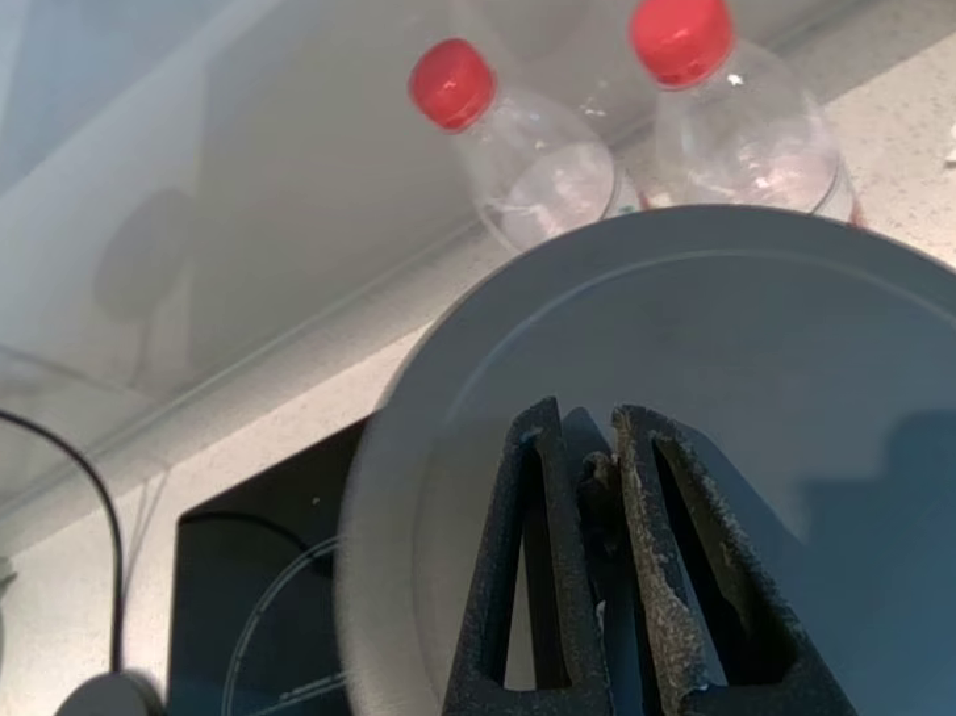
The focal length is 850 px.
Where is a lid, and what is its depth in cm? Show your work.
Position in the image: (451, 82)
Opposite edges: (423, 55), (481, 112)
Apparent size = √((481 - 423)² + (112 - 55)²) = 81 px
Real size ≈ 3.1 cm
Depth = focal length · real size / apparent size = 850 · 3.1 / 81 = 32.5 cm
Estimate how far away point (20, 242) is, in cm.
49.3
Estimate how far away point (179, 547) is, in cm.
63.9
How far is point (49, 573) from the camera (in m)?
0.732
